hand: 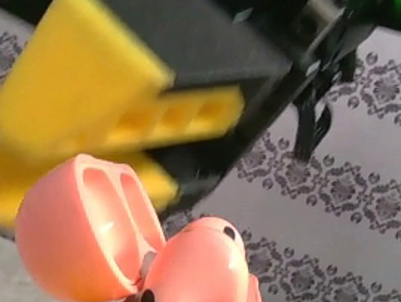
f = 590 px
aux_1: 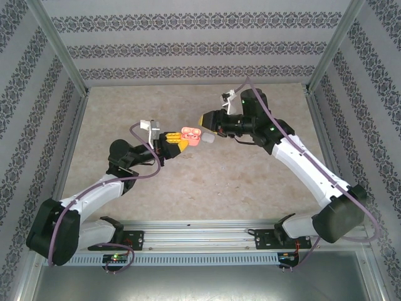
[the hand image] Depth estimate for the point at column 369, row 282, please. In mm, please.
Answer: 756 mm
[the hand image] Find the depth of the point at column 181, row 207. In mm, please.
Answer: 199 mm
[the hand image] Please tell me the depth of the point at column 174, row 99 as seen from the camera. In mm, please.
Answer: 136 mm
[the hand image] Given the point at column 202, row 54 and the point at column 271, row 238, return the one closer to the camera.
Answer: The point at column 202, row 54
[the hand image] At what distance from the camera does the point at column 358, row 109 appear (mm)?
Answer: 718 mm
